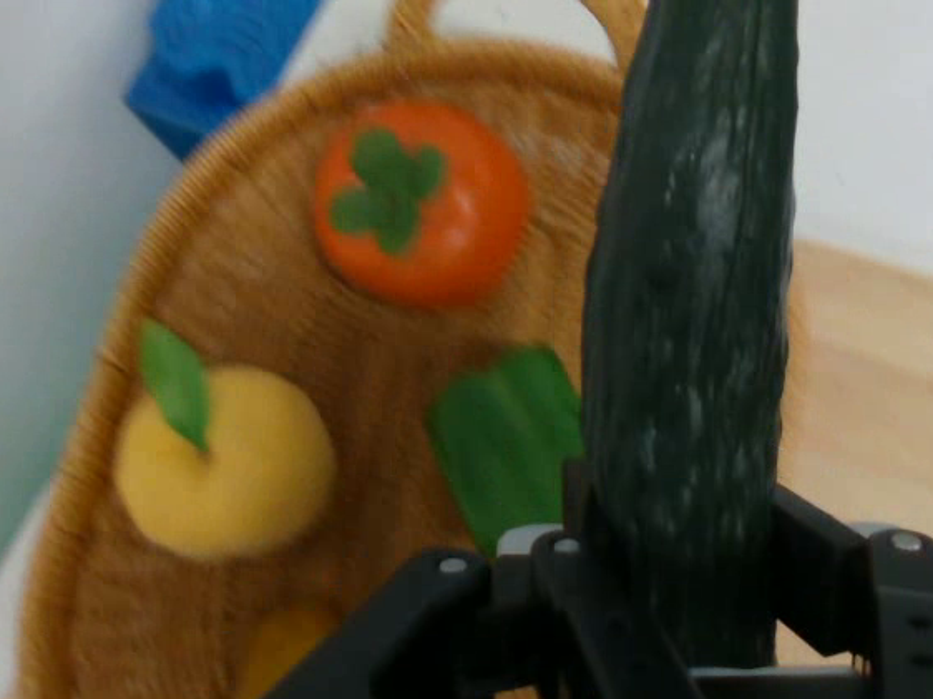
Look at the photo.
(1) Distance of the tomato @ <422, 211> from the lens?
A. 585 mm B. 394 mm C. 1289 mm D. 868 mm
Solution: B
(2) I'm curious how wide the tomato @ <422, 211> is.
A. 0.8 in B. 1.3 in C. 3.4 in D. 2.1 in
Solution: C
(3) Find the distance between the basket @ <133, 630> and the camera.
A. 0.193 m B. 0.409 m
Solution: B
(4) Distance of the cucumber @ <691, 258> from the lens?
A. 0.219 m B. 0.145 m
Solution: B
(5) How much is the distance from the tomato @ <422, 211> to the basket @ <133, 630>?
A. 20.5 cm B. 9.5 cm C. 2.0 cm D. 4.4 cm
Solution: A
